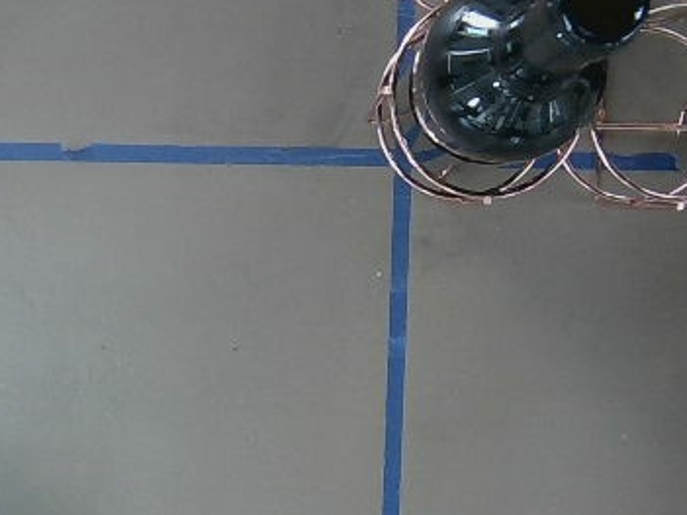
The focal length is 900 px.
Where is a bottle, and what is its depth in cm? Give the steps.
Pixel: (511, 57)
Edges: (445, 7), (602, 90)
Size in the image = √((602 - 445)² + (90 - 7)²) = 178 px
Actual size ≈ 6.8 cm
Depth = focal length × actual size / size in the image = 900 × 6.8 / 178 = 34.4 cm
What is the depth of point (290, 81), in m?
0.499
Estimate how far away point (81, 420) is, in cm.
52.1
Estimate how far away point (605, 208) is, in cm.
51.0
